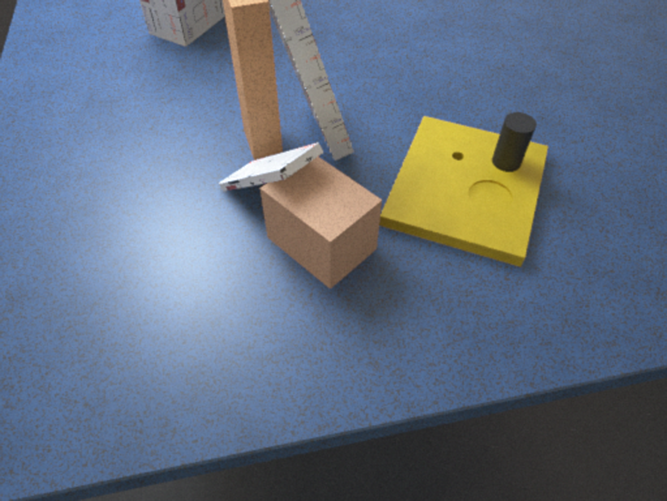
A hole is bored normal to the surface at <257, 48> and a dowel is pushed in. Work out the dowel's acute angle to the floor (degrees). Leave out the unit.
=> 0
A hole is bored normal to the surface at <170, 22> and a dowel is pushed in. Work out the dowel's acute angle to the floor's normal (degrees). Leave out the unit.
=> 90
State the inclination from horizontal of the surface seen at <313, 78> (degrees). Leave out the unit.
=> 90
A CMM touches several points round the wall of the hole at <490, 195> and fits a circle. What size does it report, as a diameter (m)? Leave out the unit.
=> 0.047
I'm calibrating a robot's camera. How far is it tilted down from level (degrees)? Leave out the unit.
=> 53
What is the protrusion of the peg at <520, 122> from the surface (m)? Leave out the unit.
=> 0.056
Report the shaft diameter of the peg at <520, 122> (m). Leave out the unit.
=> 0.033
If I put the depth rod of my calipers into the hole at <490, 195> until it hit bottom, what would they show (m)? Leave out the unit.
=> 0.003
